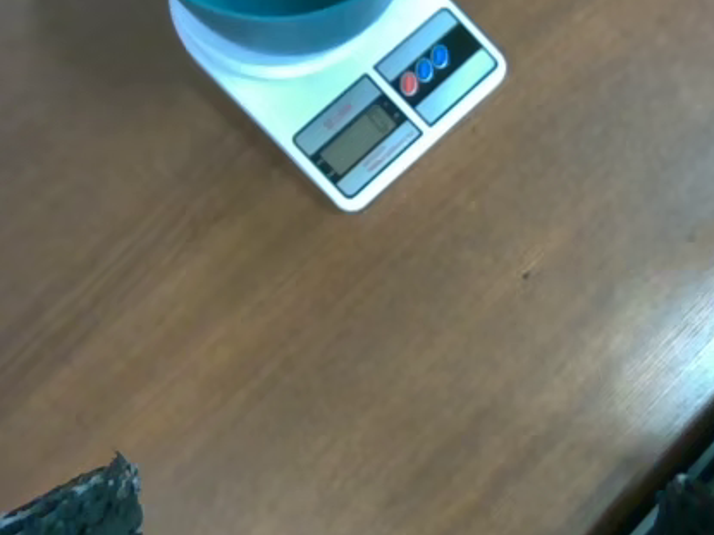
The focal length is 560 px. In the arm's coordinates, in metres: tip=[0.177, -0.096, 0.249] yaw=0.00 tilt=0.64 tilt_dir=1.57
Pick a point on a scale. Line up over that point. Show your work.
Scale: pixel (355, 105)
Spot straight below the gripper: (403, 432)
Error right in the picture ≈ -0.035 m
Error up in the picture ≈ 0.210 m
Picture right, in the arm's axes = (cos(yaw), sin(yaw)) = (cos(0.00), sin(0.00)) = (1.000, 0.000)
Picture up, in the arm's axes = (-sin(yaw), cos(yaw)) = (0.000, 1.000)
Move = error right · picture right + error up · picture up = -0.035 · (1.000, 0.000) + 0.210 · (0.000, 1.000) = (-0.035, 0.210) m
Target = tip + move = (0.177, -0.096) + (-0.035, 0.210) = (0.142, 0.114) m
Length of the move = √((-0.035)² + 0.210²) = 0.213 m
Lined up before the move (within 0.02 m)? 0.213 ≥ 0.02, so no
